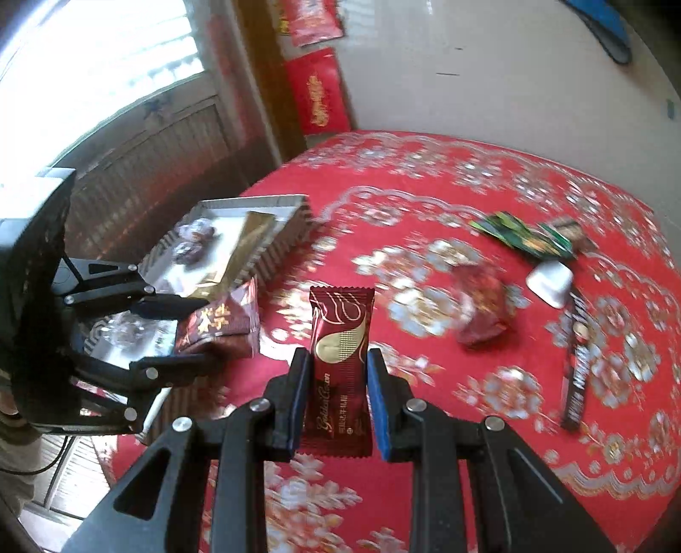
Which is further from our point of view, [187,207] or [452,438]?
[187,207]

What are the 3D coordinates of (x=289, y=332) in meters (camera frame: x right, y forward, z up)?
(-0.043, 0.231, -0.041)

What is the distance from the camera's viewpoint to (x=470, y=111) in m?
0.423

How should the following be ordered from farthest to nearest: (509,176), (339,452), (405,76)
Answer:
(405,76), (509,176), (339,452)

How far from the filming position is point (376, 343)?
0.207 meters

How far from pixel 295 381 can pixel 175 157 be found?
2.132ft

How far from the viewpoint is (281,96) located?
1.985ft

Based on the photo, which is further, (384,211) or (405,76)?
(405,76)

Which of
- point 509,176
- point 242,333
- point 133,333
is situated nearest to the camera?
point 242,333

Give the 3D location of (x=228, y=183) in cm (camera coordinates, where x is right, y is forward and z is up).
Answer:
(-30.4, 64.7, 28.8)

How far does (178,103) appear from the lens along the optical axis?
423mm

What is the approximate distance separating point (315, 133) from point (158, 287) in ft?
2.077

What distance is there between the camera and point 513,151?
411mm

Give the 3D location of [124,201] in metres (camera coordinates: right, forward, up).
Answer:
(-0.483, 0.422, 0.192)

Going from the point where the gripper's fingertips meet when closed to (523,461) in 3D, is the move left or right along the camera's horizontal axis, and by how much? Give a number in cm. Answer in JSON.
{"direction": "right", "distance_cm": 5.1}

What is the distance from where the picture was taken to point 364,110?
56.9 cm

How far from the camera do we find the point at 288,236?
29.4 cm

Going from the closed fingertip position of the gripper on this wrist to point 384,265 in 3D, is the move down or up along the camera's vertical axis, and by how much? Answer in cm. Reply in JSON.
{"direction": "up", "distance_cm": 5.8}

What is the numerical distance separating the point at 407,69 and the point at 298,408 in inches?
25.89

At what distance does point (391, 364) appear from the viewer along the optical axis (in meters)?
0.192

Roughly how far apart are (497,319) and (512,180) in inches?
12.04

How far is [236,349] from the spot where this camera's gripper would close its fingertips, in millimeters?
60

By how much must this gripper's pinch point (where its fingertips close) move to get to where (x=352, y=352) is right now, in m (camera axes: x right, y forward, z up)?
(0.006, -0.008, 0.006)

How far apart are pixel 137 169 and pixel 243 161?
12.22 inches

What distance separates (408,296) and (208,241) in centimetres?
29.5

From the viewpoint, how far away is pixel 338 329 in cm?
12.6
